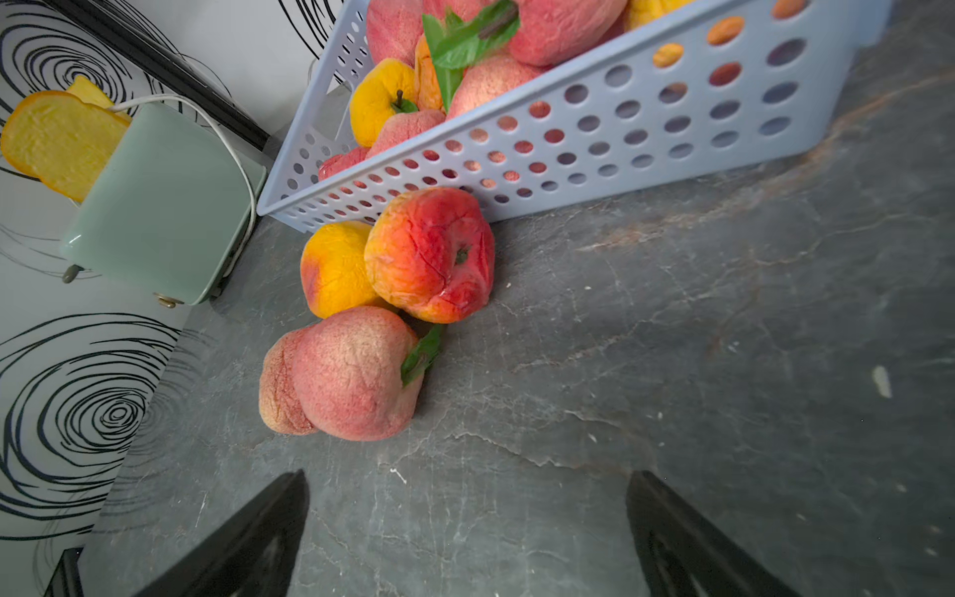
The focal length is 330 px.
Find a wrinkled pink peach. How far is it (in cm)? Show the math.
Location: (353, 351)
Endpoints: (293, 385), (400, 368)
Size in the image = √((400 − 293)² + (385 − 368)²) = 108 px
Real size ≈ 5.2 cm
Depth = focal length × real size / size in the image = 330 × 5.2 / 108 = 15.9 cm
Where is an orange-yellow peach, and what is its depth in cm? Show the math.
Location: (429, 249)
Endpoints: (364, 255), (494, 255)
Size in the image = 494 − 364 = 130 px
Real size ≈ 6.9 cm
Depth = focal length × real size / size in the image = 330 × 6.9 / 130 = 17.5 cm
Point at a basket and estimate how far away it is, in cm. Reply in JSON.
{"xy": [615, 125], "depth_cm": 13.3}
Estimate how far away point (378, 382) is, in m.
0.160
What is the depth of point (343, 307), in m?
0.210
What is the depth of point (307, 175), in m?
0.291
